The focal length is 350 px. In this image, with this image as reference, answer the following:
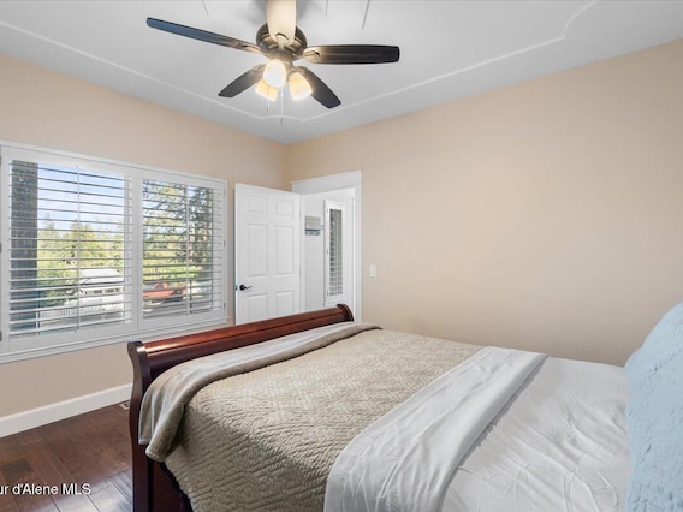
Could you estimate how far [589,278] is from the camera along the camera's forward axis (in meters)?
2.48

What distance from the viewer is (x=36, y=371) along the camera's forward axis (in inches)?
105

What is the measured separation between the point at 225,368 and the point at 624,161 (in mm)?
2856

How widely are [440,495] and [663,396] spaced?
0.63 m

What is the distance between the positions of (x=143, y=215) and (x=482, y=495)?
334cm

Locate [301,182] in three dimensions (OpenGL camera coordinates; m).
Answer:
(-0.50, 0.93, -4.35)

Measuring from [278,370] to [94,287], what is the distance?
215 centimetres

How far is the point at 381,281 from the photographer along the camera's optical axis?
11.9 ft

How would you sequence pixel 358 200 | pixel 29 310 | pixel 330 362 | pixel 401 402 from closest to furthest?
pixel 401 402
pixel 330 362
pixel 29 310
pixel 358 200

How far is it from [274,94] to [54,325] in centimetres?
241

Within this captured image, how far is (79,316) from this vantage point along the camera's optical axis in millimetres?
2831

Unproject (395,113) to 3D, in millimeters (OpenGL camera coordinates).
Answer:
(536, 1421, -3439)

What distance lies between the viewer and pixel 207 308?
3649 mm

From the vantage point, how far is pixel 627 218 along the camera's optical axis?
2.35 meters

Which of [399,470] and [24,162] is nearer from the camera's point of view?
[399,470]

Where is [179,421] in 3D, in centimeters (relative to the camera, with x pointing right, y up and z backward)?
(-63, -64, -137)

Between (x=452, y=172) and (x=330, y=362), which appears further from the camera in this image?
(x=452, y=172)

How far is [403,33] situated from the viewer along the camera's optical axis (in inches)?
87.7

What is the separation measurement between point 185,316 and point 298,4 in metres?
2.84

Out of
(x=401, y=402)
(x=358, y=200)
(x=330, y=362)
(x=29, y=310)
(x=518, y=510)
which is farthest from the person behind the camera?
(x=358, y=200)

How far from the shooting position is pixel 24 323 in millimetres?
2599

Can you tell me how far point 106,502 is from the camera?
1.82 meters

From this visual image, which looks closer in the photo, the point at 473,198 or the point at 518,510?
the point at 518,510
